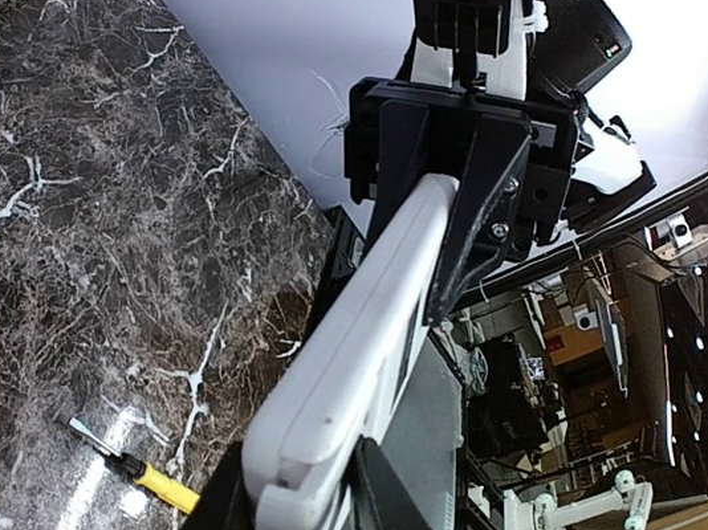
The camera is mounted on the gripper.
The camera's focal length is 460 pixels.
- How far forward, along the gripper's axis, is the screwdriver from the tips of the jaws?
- ~11.9 cm
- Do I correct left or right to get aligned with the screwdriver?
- Left
